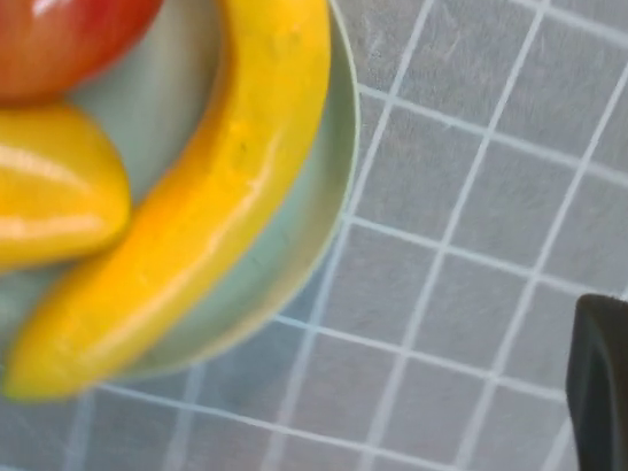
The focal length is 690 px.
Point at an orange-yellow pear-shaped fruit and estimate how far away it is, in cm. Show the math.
Location: (56, 190)
Edge pixels: (66, 106), (66, 259)
Size in pixels = 259 - 106 = 153 px
Actual size ≈ 5.2 cm
Depth = focal length * actual size / size in pixels = 690 * 5.2 / 153 = 23.5 cm
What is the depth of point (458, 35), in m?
0.269
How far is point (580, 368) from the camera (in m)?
0.110
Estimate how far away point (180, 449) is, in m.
0.315
